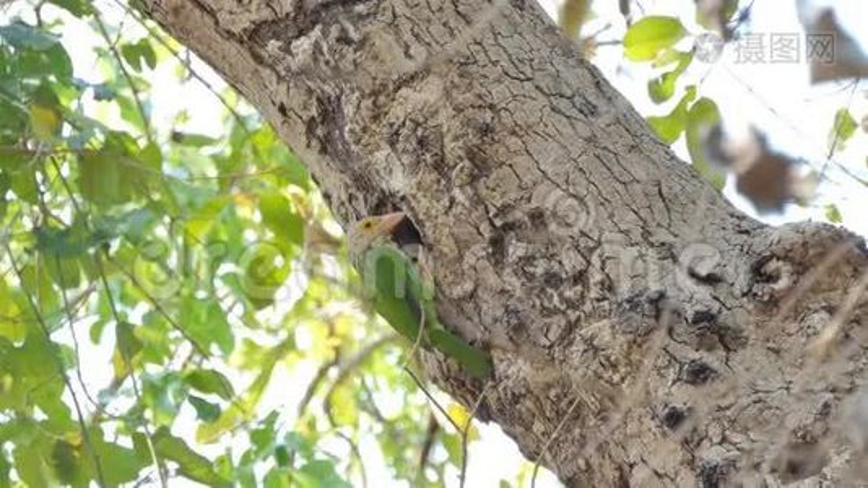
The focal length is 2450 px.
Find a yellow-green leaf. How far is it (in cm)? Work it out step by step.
Location: (652, 36)
Edges: (624, 49), (680, 23)
Span in the image = √((680 − 624)² + (49 − 23)²) = 62 px
True span ≈ 7.9 cm
Distance from the camera = focal length × true span ÷ span in the image = 2450 × 7.9 ÷ 62 = 312.2 cm
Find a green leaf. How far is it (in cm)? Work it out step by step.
Location: (699, 139)
Edges: (698, 100), (719, 191)
Span in the image = √((719 − 698)² + (191 − 100)²) = 93 px
True span ≈ 11.8 cm
Distance from the camera = focal length × true span ÷ span in the image = 2450 × 11.8 ÷ 93 = 310.9 cm
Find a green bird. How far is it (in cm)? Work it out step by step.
Location: (405, 291)
Edges: (355, 223), (480, 378)
Span in the image = √((480 − 355)² + (378 − 223)²) = 199 px
True span ≈ 21.6 cm
Distance from the camera = focal length × true span ÷ span in the image = 2450 × 21.6 ÷ 199 = 265.9 cm
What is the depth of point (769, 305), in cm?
247.4
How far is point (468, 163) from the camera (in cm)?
265.8
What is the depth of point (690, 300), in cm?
249.7
